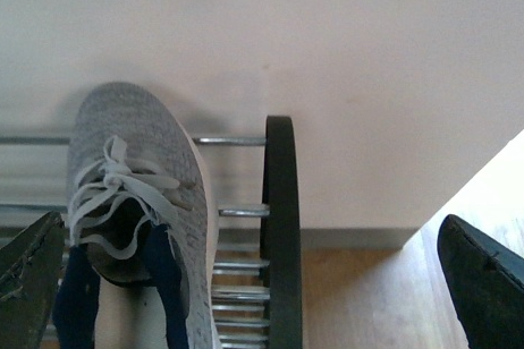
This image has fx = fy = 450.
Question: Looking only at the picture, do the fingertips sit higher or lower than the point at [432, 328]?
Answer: Higher.

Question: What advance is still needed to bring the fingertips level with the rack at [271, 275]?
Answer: Approx. 9.5 cm.

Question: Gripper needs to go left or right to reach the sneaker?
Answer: Left.

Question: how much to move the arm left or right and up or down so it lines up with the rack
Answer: 2.3 cm right, 12.4 cm down.

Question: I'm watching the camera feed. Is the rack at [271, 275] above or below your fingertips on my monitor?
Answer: Below.

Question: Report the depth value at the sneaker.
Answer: Approx. 23.4 cm.

